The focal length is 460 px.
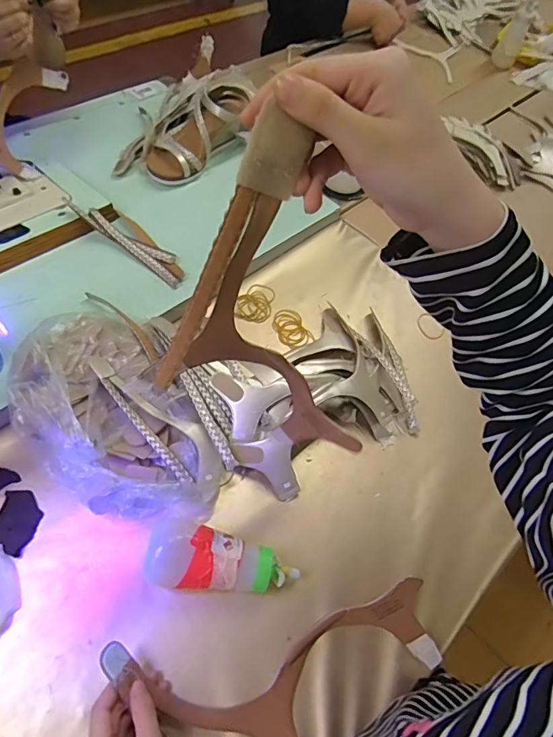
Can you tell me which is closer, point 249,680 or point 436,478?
point 249,680

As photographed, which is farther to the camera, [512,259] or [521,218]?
[521,218]

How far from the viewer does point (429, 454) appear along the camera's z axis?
59.5 centimetres

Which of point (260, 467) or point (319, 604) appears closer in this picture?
point (319, 604)

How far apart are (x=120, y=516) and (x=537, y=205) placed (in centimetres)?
91.6

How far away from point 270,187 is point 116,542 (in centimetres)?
41.3

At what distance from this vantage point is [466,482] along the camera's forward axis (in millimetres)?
585

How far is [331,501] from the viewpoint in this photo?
0.55 meters

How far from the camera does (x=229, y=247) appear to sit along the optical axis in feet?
0.90

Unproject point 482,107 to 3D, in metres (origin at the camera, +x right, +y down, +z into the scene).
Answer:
(0.560, -0.709, 1.255)

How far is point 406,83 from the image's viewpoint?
23.1cm

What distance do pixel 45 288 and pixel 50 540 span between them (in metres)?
0.34

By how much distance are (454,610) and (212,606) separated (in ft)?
0.83

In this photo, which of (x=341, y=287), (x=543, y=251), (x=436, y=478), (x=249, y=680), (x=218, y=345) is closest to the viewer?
(x=218, y=345)

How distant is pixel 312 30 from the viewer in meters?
1.22

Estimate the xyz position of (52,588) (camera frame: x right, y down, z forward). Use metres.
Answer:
(-0.228, 0.224, 0.470)

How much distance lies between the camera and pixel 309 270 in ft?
2.41

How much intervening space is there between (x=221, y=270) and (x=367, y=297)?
455mm

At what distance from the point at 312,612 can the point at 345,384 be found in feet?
0.84

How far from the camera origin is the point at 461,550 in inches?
20.87

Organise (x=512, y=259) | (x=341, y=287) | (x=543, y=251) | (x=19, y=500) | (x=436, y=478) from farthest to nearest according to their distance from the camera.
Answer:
(x=543, y=251) → (x=341, y=287) → (x=436, y=478) → (x=19, y=500) → (x=512, y=259)

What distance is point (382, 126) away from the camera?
22.9cm

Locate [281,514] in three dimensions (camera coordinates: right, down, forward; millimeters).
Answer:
(6, 168, 534)
